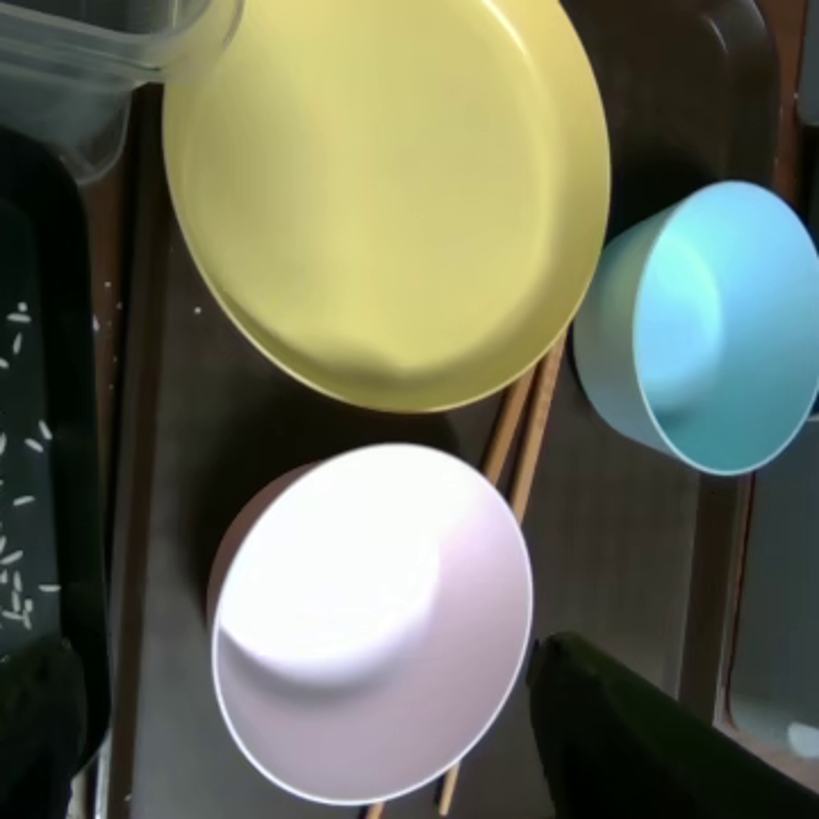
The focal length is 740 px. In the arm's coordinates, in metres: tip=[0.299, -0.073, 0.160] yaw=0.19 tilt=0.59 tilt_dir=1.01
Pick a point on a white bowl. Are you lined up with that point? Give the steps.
White bowl: at (374, 590)
Spot straight below the gripper: (100, 501)
Error right in the picture ≈ 0.107 m
Error up in the picture ≈ -0.042 m
Picture right, in the arm's axes = (cos(yaw), sin(yaw)) = (cos(0.19), sin(0.19)) = (0.982, 0.189)
Picture up, in the arm's axes = (-sin(yaw), cos(yaw)) = (-0.189, 0.982)
Move = error right · picture right + error up · picture up = 0.107 · (0.982, 0.189) + (-0.042) · (-0.189, 0.982) = (0.113, -0.021) m
Target = tip + move = (0.299, -0.073) + (0.113, -0.021) = (0.412, -0.094) m
Length of the move = √(0.113² + (-0.021)²) = 0.115 m
Lined up (within 0.02 m)? 0.115 ≥ 0.02, so no
